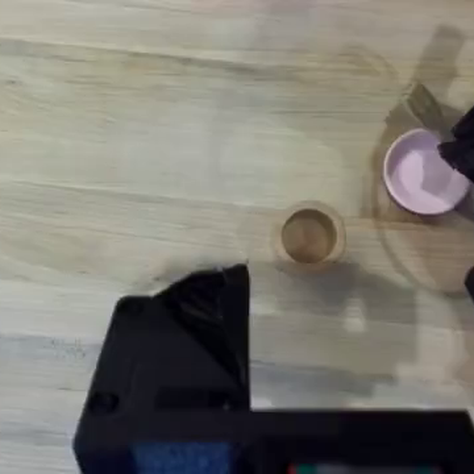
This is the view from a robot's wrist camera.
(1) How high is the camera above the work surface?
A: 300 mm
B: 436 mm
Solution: B
